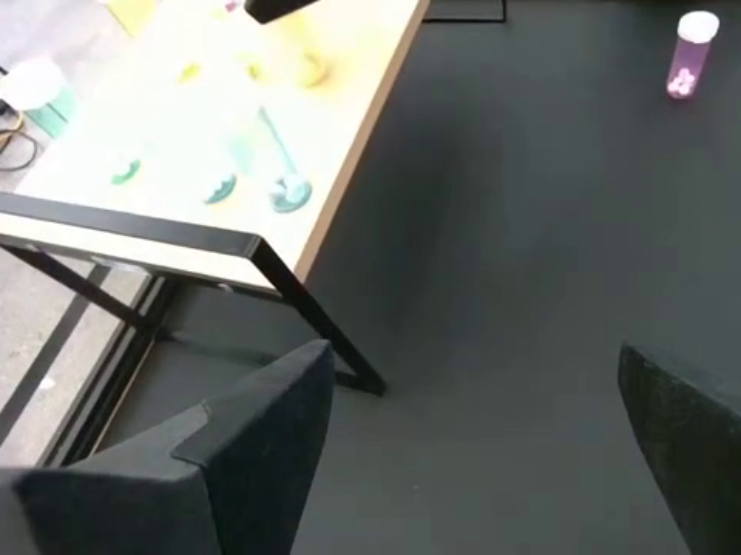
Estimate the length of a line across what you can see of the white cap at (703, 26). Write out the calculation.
Real size: about 2.8 cm
Edge pixels: (678, 26), (718, 26)
Size in the image = 718 - 678 = 40 px
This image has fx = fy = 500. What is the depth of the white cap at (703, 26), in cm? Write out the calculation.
Distance from the camera = focal length * real size / size in the image = 500 * 2.8 / 40 = 35.0 cm
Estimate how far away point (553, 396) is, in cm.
31.6
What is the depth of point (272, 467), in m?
0.078
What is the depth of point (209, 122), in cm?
28.1
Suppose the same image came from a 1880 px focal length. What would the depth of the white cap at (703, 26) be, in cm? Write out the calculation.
Distance from the camera = focal length * real size / size in the image = 1880 * 2.8 / 40 = 131.6 cm
